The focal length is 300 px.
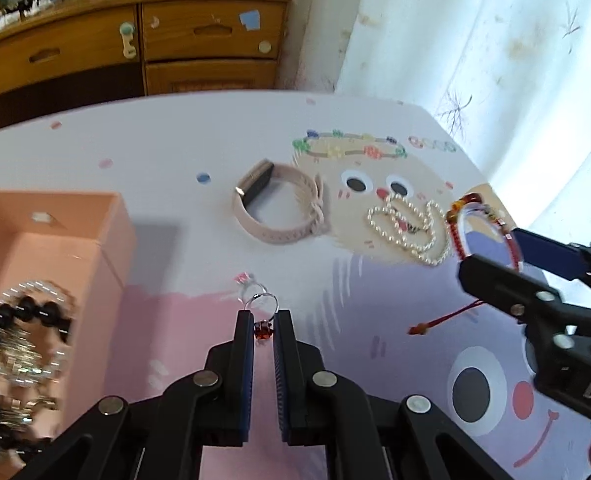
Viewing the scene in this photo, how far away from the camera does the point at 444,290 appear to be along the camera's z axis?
8.38 inches

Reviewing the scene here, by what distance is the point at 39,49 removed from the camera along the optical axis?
0.399 metres

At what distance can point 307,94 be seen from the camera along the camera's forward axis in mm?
341

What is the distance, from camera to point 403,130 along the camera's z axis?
0.341 m

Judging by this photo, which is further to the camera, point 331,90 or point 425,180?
point 331,90

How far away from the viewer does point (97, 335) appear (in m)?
0.120

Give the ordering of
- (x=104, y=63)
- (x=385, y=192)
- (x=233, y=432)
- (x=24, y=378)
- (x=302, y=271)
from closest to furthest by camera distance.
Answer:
(x=233, y=432)
(x=24, y=378)
(x=302, y=271)
(x=385, y=192)
(x=104, y=63)

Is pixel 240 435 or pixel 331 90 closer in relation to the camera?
pixel 240 435

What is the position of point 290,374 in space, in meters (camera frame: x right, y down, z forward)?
(-0.001, 0.037, 0.079)

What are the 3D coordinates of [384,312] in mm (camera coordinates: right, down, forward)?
(60, 47, 191)

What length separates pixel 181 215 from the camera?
0.660 feet

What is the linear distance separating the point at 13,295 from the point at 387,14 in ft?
1.700

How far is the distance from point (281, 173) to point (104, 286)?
0.498 ft

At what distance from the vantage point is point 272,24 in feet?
1.913

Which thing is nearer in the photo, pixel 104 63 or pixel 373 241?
pixel 373 241

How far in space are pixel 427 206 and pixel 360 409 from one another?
235mm

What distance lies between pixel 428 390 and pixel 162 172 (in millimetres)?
250

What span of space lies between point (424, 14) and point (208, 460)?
0.535m

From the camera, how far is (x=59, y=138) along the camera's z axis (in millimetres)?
223

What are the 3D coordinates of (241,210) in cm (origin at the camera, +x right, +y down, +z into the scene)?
(-3.5, -1.9, 19.4)

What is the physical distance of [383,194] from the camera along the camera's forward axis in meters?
0.258

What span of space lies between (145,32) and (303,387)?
28.86 inches

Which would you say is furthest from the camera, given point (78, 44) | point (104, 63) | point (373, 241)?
point (104, 63)
